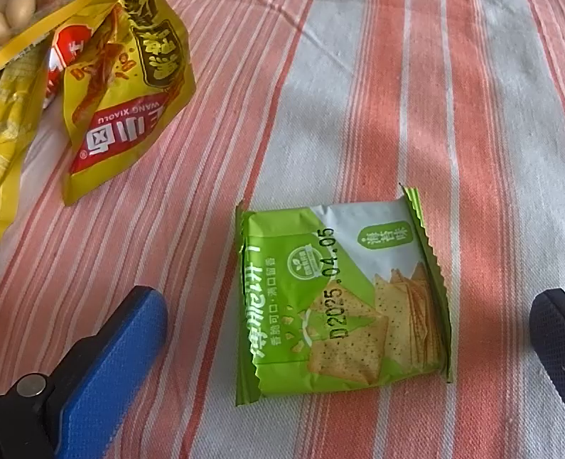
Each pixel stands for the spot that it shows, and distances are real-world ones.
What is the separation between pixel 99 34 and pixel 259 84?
86mm

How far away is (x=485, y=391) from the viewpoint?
0.330ft

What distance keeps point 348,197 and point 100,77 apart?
11.2 centimetres

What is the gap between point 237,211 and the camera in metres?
0.132

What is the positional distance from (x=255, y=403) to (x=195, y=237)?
5.3 centimetres

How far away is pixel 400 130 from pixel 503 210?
0.148ft

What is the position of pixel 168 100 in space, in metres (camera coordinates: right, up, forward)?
(-0.041, 0.044, 0.146)

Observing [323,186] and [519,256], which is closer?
[519,256]

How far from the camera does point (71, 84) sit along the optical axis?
6.42 inches

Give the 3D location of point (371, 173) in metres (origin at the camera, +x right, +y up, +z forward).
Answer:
(0.028, 0.018, 0.137)

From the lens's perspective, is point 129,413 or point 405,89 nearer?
point 129,413

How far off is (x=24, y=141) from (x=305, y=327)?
12.9 centimetres

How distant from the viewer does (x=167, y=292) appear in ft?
0.415

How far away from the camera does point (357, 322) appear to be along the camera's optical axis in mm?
106

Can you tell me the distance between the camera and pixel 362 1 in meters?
0.184

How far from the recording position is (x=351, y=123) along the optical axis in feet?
0.485

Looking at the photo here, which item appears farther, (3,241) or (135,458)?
(3,241)

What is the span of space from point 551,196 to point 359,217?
6.6 centimetres

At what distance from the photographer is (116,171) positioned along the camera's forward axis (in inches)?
5.66

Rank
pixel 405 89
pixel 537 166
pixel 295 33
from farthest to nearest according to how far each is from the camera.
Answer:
1. pixel 295 33
2. pixel 405 89
3. pixel 537 166

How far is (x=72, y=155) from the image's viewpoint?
0.157 meters

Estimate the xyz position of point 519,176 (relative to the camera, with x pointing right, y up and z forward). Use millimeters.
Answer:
(78, 16, 129)

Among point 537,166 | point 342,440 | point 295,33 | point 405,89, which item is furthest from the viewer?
point 295,33
